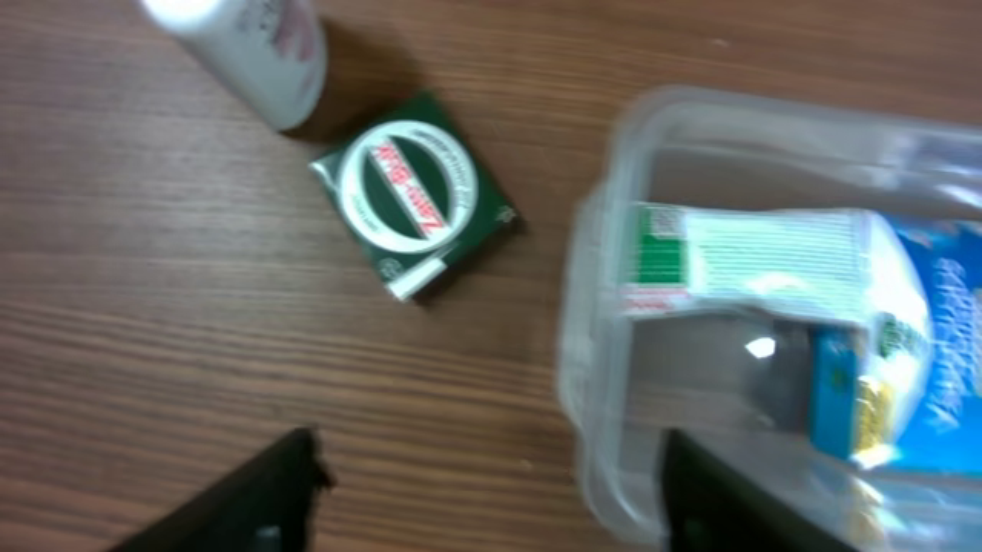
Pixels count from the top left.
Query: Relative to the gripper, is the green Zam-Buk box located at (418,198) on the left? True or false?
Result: True
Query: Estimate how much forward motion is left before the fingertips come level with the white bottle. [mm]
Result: 116 millimetres
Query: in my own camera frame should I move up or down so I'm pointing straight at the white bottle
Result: Up
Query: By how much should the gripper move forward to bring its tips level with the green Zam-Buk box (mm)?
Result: 142 millimetres
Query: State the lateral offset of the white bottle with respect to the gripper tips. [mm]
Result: Left: 81 millimetres
